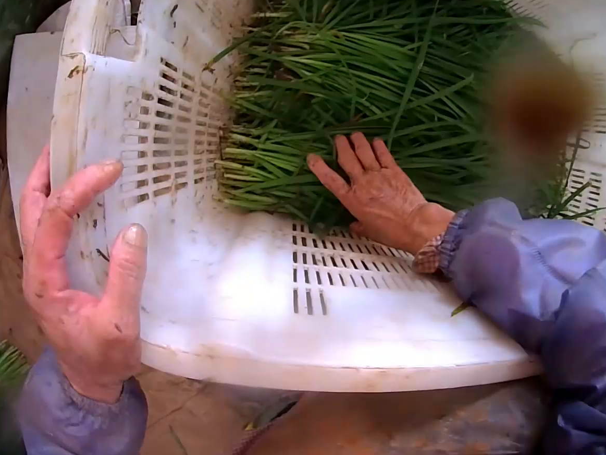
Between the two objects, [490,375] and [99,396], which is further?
[490,375]

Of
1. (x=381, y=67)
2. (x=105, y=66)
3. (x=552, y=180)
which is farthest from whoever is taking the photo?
(x=552, y=180)

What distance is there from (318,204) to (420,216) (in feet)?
0.464

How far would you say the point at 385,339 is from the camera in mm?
195

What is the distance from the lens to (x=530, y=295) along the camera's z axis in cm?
17.3

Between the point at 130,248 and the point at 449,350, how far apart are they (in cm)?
20.3

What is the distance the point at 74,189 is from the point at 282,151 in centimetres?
30.1

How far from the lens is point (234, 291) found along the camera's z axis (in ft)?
0.769

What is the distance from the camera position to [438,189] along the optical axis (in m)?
0.405

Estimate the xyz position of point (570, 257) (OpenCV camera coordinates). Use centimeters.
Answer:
(19.5, 1.8, 17.1)

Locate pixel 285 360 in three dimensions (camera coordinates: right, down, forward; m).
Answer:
(-0.010, 0.074, 0.169)

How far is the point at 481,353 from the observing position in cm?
18.4

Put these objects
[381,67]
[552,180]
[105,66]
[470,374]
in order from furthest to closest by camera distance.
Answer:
[552,180] → [381,67] → [470,374] → [105,66]

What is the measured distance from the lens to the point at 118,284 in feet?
0.447

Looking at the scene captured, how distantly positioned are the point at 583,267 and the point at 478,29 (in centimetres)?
39.7

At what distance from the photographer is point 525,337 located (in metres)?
0.184

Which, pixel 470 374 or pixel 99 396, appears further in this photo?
pixel 470 374

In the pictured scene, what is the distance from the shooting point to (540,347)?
0.557 ft

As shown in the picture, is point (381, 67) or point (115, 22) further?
point (381, 67)

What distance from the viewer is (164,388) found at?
59.4 centimetres

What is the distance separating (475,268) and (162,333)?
227mm

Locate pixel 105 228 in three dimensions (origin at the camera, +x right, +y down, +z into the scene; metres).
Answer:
(-0.120, -0.001, 0.169)

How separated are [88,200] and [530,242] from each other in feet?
0.891
